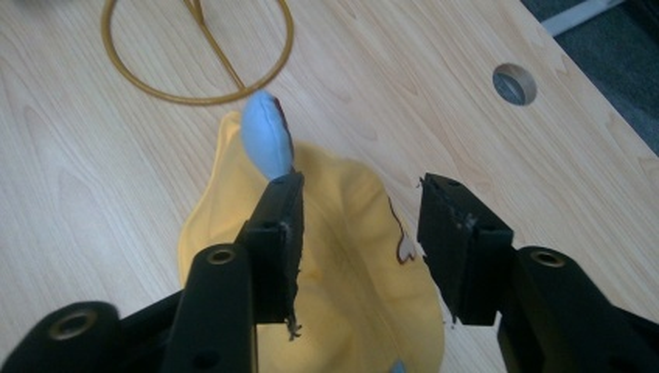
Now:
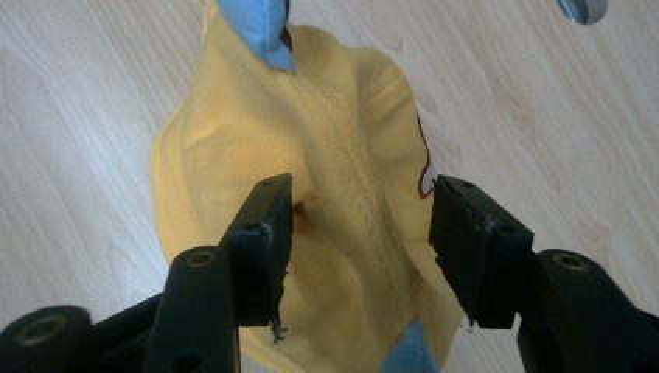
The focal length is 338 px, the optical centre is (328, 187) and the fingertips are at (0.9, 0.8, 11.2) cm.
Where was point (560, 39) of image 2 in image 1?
[504, 119]
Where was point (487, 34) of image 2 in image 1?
[444, 120]
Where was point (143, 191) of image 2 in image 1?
[171, 276]
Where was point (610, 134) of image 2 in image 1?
[559, 190]
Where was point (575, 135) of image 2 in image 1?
[530, 194]
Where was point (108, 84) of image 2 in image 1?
[142, 189]
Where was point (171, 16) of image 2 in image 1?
[192, 131]
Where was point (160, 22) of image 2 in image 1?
[183, 136]
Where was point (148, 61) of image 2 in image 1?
[174, 167]
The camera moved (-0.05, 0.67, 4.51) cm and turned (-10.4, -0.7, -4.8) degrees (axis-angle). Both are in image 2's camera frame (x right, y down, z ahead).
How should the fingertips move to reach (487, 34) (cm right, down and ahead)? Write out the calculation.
In image 1: (444, 120)
Lens distortion: small
Corrected for the turn = (444, 120) rotated by (10.4, 0.7, 4.8) degrees = (463, 64)
Disparity in y = 64 - 34 = 30 px
Pixels from centre = 64 - 187 = -123 px
Depth = (focal length * move down - pixels from centre * move ahead) / disparity = (338 * 0.67 - (-123) * 4.51) / 30 = (226.46 - (-554.73)) / 30 = 781.19 / 30 = 26.0 cm
Right of the camera ≈ 12.4 cm
Down from the camera ≈ -11.8 cm
From the fingertips = (right, down, depth) - fingertips = (12.4, -11.8, 26.0) - (0.9, 0.8, 11.2) = (11.5, -12.6, 14.8) cm
Between the fingers? no
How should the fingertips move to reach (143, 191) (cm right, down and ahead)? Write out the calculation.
In image 1: (171, 276)
Lens distortion: small
Corrected for the turn = (171, 276) rotated by (10.4, 0.7, 4.8) degrees = (176, 200)
Disparity in x = 176 - 143 = 33 px
Pixels from centre = 176 - 328 = -152 px
Depth = (focal length * move right - pixels from centre * move ahead) / disparity = (338 * (-0.05) - (-152) * 4.51) / 33 = (-16.9 - (-685.52)) / 33 = 668.62 / 33 = 20.3 cm
Right of the camera = (x - centre x) * depth / focal length = (143 - 328) * 20.3 / 338 = -11.1 cm
Down from the camera = (y - centre y) * depth / focal length = (191 - 187) * 20.3 / 338 = 0.2 cm
From the fingertips = (right, down, depth) - fingertips = (-11.1, 0.2, 20.3) - (0.9, 0.8, 11.2) = (-12.0, -0.6, 9.1) cm
Between the fingers? no
